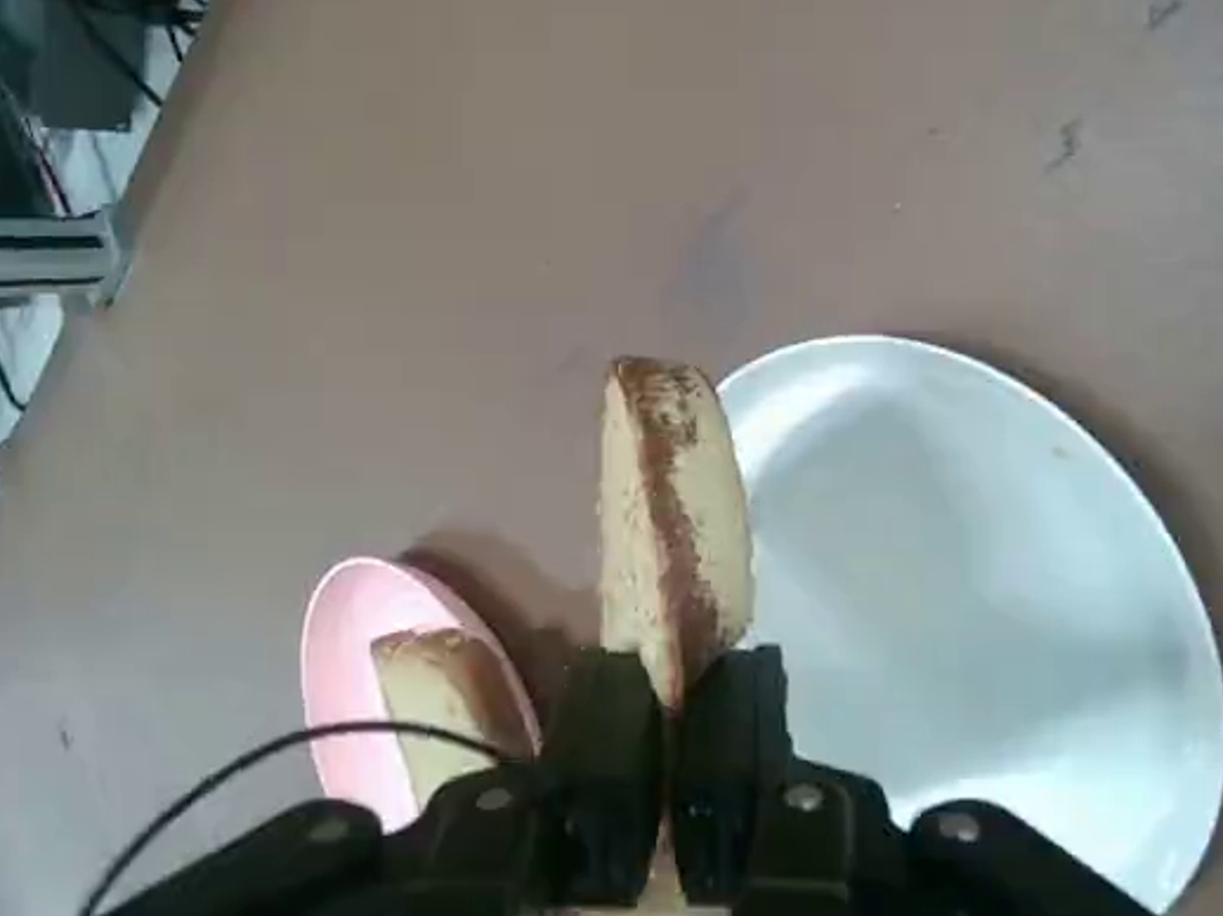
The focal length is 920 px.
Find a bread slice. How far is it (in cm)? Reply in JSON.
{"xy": [676, 548], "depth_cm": 13.5}
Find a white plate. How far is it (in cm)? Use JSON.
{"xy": [980, 603], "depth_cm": 25.2}
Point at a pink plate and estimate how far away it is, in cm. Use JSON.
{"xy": [367, 600], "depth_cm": 45.8}
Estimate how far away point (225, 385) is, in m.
0.563
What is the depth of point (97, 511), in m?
0.761
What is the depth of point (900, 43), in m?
0.248
